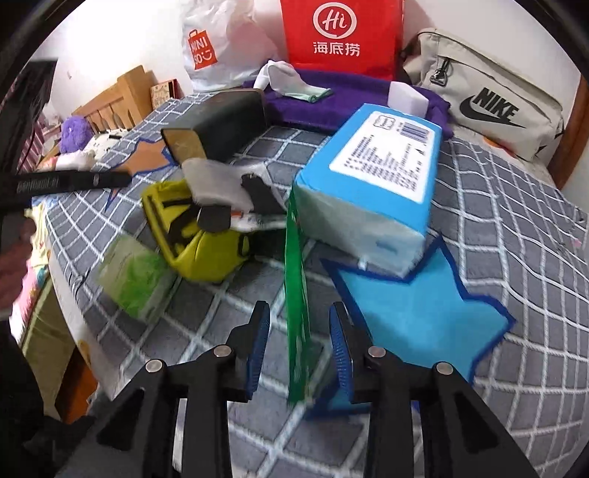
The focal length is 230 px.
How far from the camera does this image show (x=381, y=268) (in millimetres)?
162

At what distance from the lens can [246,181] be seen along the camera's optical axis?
0.208 m

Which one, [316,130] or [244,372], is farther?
[316,130]

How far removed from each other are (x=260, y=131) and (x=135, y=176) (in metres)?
0.197

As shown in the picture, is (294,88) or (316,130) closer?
(316,130)

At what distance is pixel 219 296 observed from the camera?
0.526 ft

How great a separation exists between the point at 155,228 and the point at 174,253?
0.104 ft

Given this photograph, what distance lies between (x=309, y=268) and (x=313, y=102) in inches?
11.95

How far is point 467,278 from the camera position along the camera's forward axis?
0.477 feet

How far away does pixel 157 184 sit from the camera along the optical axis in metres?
0.176

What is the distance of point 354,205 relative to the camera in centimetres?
13.0

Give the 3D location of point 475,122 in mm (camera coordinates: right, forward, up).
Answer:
(328, 281, 220)

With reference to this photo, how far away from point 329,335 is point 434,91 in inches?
17.23

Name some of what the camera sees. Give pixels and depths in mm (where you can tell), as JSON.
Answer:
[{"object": "yellow pouch", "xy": [198, 242], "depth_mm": 135}, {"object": "checked blanket", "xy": [518, 204]}, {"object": "blue tissue pack", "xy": [373, 182], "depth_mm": 135}]

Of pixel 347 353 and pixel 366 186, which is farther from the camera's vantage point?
pixel 366 186

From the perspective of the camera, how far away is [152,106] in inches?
29.28

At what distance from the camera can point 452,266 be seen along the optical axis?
0.155 meters

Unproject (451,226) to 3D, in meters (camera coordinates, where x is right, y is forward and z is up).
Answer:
(0.146, 0.178, 0.013)
